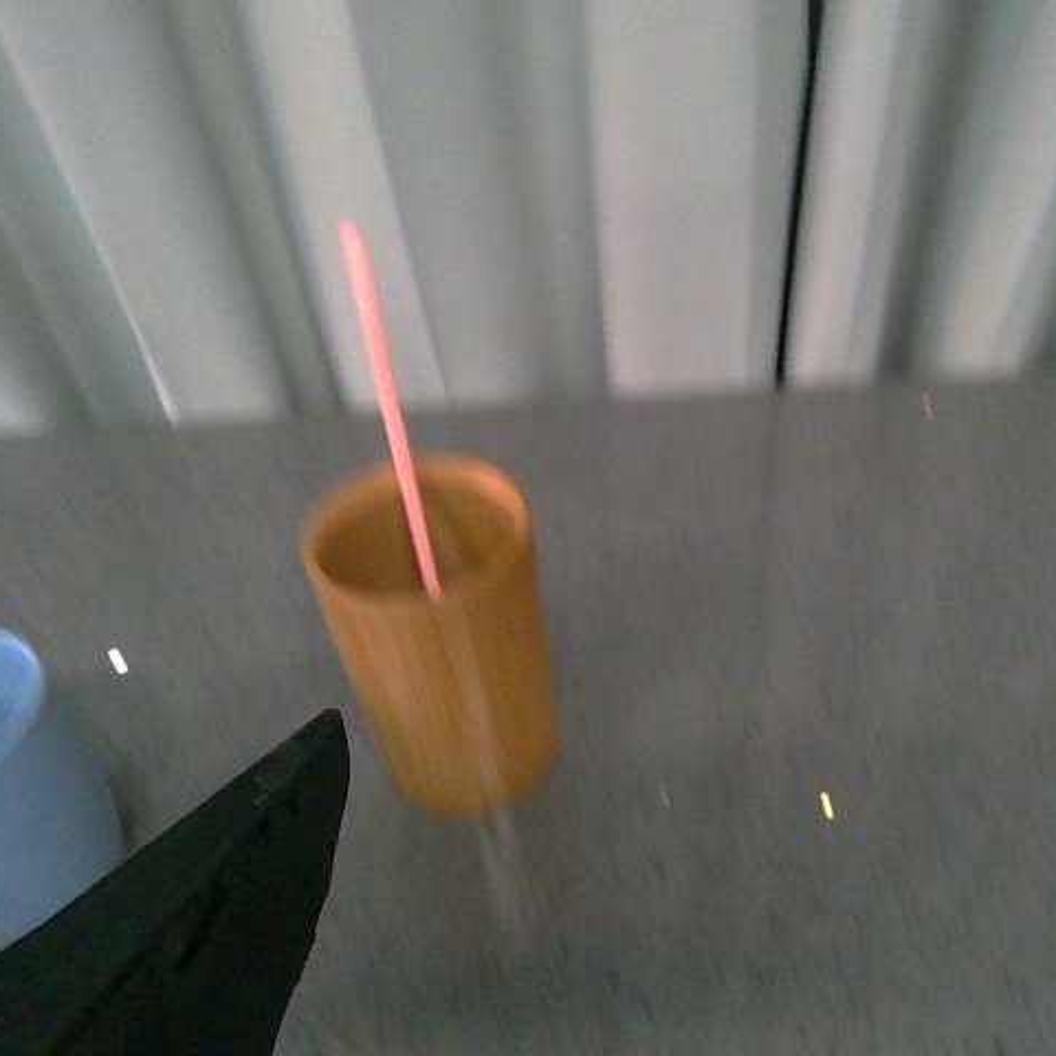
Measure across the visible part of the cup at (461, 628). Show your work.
Real span ~ 7.3 cm
Opposite edges: (346, 670), (540, 600)
Apparent span = sqrt((540 - 346)**2 + (670 - 600)**2) = 206 px
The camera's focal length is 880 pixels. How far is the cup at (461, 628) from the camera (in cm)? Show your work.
Depth = focal length * real span / apparent span = 880 * 7.3 / 206 = 31.2 cm
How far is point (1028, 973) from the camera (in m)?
0.32
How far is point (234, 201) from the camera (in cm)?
55.0
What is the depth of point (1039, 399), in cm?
60.6
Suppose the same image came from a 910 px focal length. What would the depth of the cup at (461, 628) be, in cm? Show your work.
Depth = focal length * real span / apparent span = 910 * 7.3 / 206 = 32.2 cm
